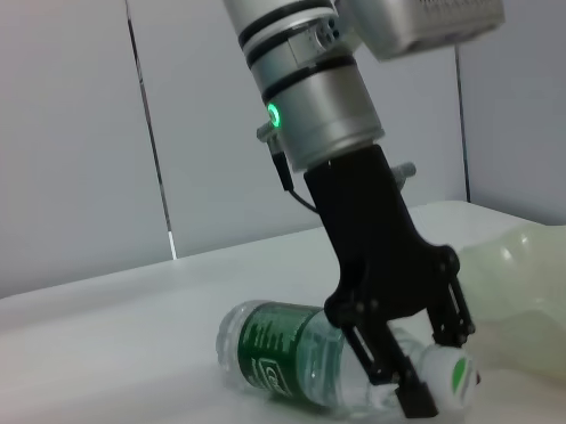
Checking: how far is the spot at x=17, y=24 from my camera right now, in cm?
It's about 76.3 cm away.
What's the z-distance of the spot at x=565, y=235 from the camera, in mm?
Approximately 561 mm.
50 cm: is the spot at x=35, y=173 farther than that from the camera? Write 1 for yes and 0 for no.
1
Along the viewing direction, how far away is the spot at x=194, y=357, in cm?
About 55.8 cm.
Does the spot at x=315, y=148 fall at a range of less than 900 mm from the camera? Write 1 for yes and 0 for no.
1
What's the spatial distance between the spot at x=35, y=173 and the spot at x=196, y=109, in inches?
roughly 7.9 in
